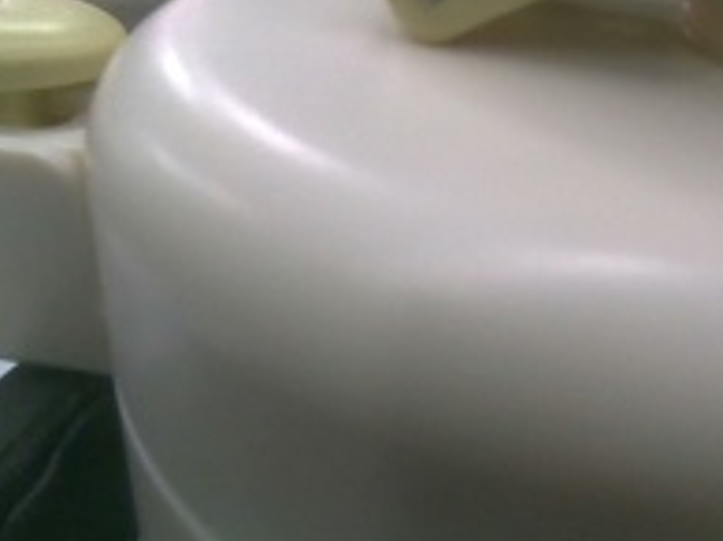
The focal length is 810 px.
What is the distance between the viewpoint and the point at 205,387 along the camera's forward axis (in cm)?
5.2

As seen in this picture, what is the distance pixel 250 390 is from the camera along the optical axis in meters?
0.049

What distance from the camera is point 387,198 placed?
0.047m

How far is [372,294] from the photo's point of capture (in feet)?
0.146

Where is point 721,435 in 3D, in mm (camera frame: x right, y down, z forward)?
(18, 8, 39)

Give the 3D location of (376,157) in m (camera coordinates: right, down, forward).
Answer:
(0.001, -0.007, 0.050)

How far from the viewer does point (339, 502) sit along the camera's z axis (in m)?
0.049

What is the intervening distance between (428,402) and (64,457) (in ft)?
0.123

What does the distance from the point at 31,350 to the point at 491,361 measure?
0.049 metres

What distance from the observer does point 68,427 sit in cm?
7.0

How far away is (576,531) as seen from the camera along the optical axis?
4.3 cm

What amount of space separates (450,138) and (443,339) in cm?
1.5

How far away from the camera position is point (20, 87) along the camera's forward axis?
0.071 metres

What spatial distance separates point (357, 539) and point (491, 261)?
20 mm

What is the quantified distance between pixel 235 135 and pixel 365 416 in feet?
0.066

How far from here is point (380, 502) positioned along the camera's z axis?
47mm

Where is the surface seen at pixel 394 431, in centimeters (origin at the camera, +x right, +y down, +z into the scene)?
(0.2, 0.9, 4.5)
